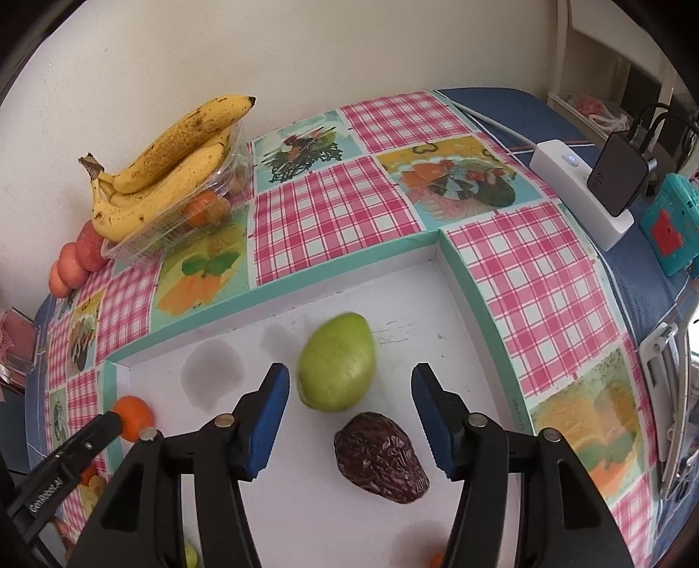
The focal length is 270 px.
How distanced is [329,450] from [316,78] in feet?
1.250

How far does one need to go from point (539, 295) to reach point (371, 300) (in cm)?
11.4

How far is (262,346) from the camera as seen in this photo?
0.166m

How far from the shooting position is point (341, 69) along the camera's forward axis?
24.4 centimetres

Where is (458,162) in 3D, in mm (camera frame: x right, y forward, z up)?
(101, 208, 126)

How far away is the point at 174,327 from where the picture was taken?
16.0cm

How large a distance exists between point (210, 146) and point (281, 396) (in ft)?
0.752

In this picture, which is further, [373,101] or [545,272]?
[373,101]

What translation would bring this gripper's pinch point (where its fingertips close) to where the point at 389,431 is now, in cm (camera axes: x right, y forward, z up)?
(1.7, -2.1, -2.2)

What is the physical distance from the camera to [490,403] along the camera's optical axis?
127mm

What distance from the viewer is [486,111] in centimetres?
24.2

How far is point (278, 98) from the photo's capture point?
261mm

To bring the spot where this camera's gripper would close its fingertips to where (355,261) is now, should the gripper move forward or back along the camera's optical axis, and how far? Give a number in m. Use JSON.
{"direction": "forward", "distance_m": 0.021}

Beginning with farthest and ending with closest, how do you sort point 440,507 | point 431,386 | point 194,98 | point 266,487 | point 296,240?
point 194,98, point 296,240, point 266,487, point 440,507, point 431,386

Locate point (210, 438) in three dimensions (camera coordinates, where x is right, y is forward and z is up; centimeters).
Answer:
(-3.9, 6.2, -3.9)

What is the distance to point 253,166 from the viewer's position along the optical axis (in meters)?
0.269

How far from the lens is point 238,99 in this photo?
0.571 ft

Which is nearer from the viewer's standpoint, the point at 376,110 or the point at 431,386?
the point at 431,386

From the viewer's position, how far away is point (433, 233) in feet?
0.467

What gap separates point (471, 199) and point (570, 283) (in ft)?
0.322

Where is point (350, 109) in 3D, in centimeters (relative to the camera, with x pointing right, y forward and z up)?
(0.2, 27.7, 24.1)

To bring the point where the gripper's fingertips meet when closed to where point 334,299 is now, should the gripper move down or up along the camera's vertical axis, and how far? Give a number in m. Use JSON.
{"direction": "up", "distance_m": 0.037}

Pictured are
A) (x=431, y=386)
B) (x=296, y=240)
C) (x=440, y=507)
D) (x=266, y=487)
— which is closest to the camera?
(x=431, y=386)

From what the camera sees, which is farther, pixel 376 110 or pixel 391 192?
pixel 376 110

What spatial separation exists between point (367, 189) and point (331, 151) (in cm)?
8.4

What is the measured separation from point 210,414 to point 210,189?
171 millimetres

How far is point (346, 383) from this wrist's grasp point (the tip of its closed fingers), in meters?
0.013
